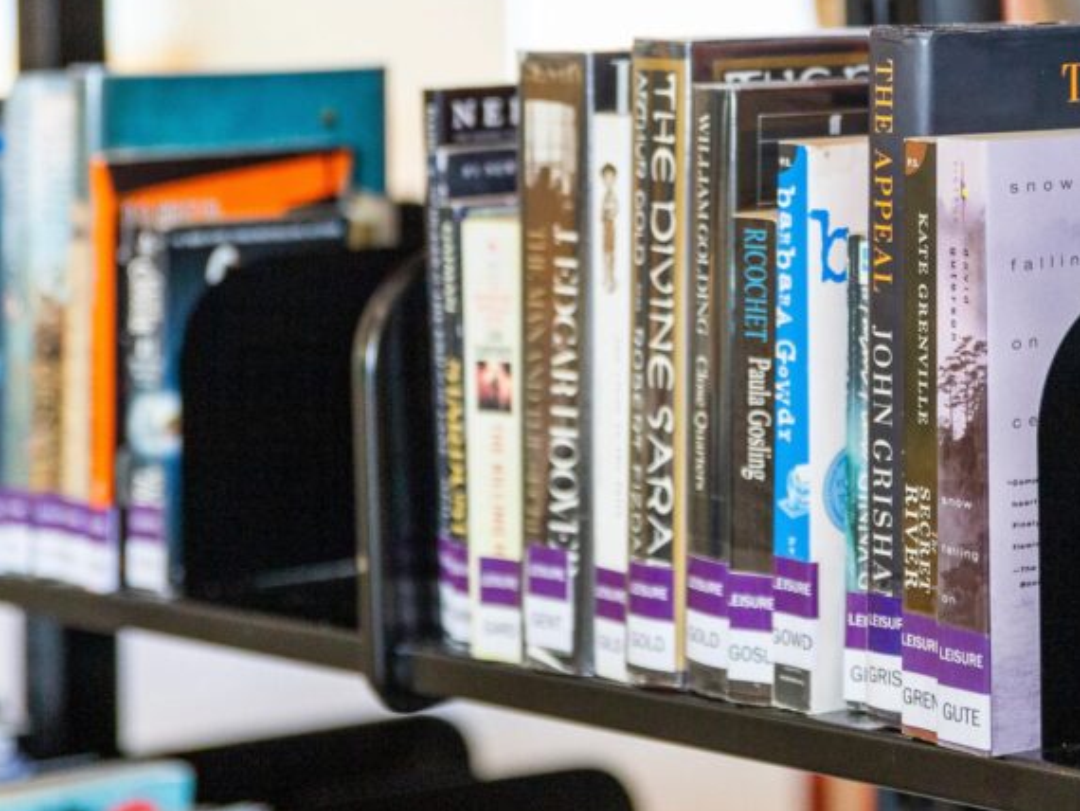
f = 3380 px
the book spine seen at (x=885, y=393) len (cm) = 22.6
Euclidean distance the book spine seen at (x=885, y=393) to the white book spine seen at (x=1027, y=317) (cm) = 6.6
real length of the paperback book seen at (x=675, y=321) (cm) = 23.2
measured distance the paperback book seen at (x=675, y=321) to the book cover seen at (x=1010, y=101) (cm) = 16.0
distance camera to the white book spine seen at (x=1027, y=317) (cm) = 108.8
